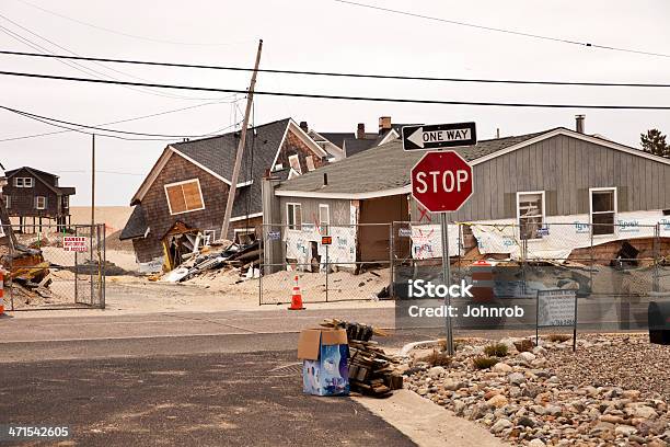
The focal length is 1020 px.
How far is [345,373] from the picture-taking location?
40.2 ft

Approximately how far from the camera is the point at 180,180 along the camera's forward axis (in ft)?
196

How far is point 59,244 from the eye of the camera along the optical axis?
7738 centimetres

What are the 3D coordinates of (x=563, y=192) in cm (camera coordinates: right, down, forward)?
(767, -105, 3431)

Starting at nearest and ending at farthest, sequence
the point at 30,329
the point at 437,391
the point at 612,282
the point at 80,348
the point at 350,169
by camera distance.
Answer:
1. the point at 437,391
2. the point at 80,348
3. the point at 30,329
4. the point at 612,282
5. the point at 350,169

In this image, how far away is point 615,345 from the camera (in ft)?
51.7

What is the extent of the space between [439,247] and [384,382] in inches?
757

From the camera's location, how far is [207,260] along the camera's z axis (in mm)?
45656

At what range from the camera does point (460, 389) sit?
40.6 ft

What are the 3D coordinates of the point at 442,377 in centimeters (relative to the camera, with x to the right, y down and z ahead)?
(142, 202, 1343)

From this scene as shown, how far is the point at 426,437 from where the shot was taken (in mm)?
9875

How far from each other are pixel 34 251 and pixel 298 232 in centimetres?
1172

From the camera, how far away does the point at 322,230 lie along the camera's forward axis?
36812 millimetres

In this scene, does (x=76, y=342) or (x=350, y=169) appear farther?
(x=350, y=169)

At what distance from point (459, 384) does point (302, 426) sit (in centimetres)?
306

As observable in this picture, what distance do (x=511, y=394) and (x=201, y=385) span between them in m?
3.92

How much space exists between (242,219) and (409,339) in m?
37.7

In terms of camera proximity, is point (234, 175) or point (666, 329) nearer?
point (666, 329)

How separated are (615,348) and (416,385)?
12.4ft

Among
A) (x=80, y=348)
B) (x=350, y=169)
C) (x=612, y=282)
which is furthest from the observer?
(x=350, y=169)

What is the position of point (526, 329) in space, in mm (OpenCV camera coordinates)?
(3852, 2130, 20594)

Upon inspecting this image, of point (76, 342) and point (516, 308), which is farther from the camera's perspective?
point (516, 308)

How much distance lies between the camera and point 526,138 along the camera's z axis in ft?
111
